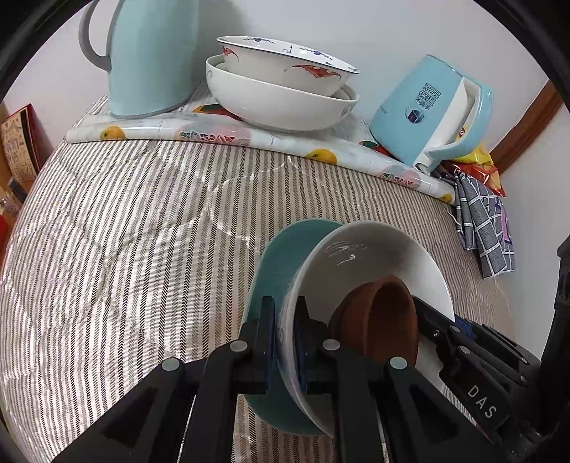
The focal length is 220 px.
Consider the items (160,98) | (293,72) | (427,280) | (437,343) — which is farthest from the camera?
(160,98)

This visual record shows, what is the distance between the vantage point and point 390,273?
13.5 cm

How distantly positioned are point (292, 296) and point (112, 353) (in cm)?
13.6

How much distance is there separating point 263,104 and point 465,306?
1.175ft

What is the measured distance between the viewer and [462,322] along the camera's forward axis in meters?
0.108

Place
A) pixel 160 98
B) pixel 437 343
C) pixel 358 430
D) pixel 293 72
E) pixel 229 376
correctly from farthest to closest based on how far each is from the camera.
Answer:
pixel 160 98
pixel 293 72
pixel 437 343
pixel 229 376
pixel 358 430

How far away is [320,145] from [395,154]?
0.522 feet

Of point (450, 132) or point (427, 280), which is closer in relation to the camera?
point (427, 280)

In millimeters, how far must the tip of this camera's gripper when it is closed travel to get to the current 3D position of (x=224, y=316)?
44

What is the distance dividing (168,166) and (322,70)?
0.580 feet

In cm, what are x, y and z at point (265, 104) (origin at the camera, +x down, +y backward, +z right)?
(-13.5, -17.5, -1.5)

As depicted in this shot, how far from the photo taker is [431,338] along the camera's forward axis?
0.106 meters

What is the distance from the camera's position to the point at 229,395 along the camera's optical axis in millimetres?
55

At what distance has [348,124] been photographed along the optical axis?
1.044ft

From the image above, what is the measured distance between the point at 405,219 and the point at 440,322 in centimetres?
17.6

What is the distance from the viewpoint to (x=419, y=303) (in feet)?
0.406

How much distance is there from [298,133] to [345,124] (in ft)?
0.461

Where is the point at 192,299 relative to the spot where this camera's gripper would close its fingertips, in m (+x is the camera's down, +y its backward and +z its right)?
(0.002, -0.012, -0.063)

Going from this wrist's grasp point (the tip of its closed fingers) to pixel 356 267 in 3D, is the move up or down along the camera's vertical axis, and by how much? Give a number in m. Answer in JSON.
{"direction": "up", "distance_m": 0.023}

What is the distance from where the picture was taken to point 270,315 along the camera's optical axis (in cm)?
9.7

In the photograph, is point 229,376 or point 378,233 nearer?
point 229,376

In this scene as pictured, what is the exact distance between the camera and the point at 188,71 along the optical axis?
197 mm

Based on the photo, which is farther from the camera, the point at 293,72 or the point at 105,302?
the point at 293,72

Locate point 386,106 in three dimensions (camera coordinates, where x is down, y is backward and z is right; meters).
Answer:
(-0.231, -0.273, 0.171)

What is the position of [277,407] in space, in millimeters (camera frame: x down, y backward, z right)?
(85, -94, -2)

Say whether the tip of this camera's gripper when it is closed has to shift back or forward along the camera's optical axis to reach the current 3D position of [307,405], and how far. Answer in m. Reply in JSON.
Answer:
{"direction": "back", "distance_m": 0.062}

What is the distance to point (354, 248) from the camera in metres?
0.122
